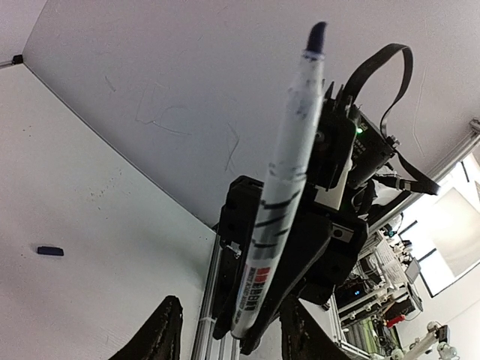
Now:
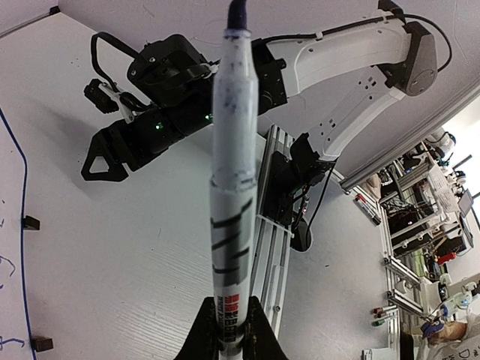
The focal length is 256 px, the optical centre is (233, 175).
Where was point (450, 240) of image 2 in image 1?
[398, 303]
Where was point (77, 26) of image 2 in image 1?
[37, 86]
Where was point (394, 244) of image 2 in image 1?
[342, 320]
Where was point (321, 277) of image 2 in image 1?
out of view
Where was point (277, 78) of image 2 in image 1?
moved
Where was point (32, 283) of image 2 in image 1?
out of view
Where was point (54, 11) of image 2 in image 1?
[17, 61]
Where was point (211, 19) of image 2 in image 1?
[172, 104]
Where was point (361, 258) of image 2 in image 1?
hidden
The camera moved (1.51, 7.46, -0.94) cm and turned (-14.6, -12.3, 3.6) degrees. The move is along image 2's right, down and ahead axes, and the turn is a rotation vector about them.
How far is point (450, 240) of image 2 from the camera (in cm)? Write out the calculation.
In image 1: (398, 303)
Lens distortion: too large to triangulate
Depth ≈ 302.5 cm
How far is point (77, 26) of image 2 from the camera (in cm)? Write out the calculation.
In image 1: (37, 86)
Lens distortion: too large to triangulate
Depth ≈ 50.8 cm
